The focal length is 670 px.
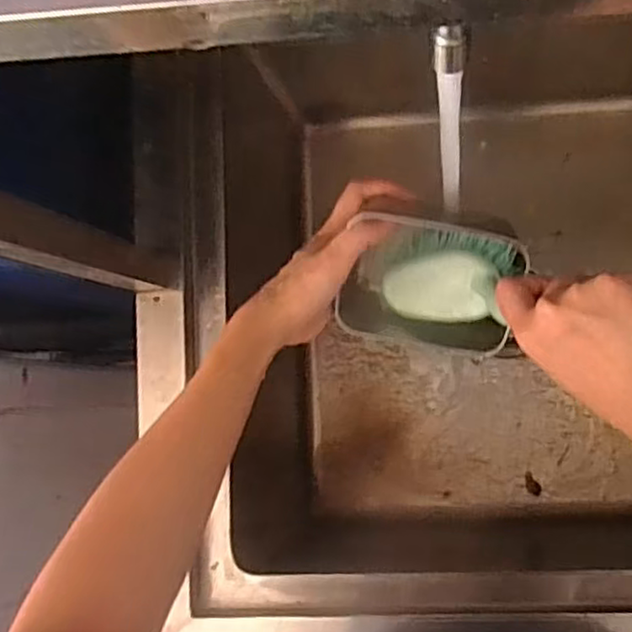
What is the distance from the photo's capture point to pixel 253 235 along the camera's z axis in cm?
68.4

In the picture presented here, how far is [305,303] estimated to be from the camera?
46.9 cm

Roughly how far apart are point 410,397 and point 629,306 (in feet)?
1.588

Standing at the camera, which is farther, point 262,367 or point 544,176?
point 544,176

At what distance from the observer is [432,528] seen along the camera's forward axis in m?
0.770

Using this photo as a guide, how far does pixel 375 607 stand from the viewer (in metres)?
0.556

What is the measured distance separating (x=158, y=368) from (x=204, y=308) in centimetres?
6.3

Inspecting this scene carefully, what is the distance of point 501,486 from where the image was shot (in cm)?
75.8

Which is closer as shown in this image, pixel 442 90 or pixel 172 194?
pixel 442 90

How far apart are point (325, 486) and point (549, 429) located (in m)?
0.274

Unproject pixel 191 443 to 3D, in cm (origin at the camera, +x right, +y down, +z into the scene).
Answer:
(-7.1, 7.7, 41.6)

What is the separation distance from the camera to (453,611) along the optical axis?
0.539 m

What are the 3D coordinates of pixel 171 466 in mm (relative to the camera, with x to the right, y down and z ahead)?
(-80, 89, 406)

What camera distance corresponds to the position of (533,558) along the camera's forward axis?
28.72 inches

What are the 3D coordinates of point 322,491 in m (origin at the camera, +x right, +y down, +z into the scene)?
(0.011, 0.210, 0.796)

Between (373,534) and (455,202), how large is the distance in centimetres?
45.4

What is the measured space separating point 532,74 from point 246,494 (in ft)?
1.815

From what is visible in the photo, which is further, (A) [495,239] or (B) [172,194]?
(B) [172,194]

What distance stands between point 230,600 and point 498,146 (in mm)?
579

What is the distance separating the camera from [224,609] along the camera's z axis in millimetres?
577

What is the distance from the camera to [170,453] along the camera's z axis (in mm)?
409

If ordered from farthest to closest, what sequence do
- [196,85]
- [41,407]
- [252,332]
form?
[41,407]
[196,85]
[252,332]

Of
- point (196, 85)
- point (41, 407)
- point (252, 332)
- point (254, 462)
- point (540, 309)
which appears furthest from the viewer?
point (254, 462)
